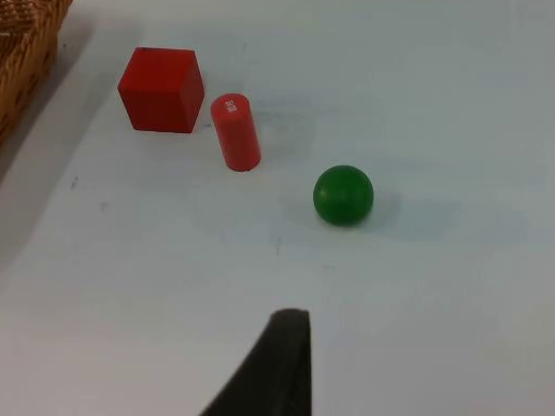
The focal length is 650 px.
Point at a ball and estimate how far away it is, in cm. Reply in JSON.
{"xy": [342, 192], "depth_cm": 44.4}
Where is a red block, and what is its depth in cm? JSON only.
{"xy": [160, 85], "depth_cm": 49.9}
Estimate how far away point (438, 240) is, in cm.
45.2
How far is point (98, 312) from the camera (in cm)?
43.0
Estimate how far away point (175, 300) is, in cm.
43.2
